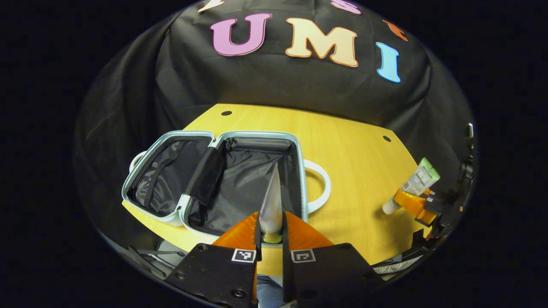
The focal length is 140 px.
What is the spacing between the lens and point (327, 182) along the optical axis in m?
0.291

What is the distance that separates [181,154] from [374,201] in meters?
0.581

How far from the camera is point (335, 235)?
0.230 m

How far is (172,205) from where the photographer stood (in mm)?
228

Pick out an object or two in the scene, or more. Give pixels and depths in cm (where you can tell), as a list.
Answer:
- open suitcase (239, 179): 33.3 cm
- grey tube (271, 201)

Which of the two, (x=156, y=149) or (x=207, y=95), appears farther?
(x=207, y=95)

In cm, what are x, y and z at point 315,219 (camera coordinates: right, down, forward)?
(9.2, 15.5, 26.2)

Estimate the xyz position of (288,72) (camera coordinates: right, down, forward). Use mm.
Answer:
(67, -430, 500)

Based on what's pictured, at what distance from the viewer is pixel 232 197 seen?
0.966 feet

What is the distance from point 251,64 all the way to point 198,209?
0.657 m

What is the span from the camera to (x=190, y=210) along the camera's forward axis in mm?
209

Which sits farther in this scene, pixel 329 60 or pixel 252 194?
pixel 329 60

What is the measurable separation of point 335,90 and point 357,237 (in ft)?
2.126

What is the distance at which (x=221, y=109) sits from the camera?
64.9cm

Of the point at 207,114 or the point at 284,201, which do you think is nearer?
the point at 284,201

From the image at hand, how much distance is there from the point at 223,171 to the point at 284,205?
0.185 metres

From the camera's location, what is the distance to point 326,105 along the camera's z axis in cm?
59.3

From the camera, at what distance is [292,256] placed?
0.059 meters
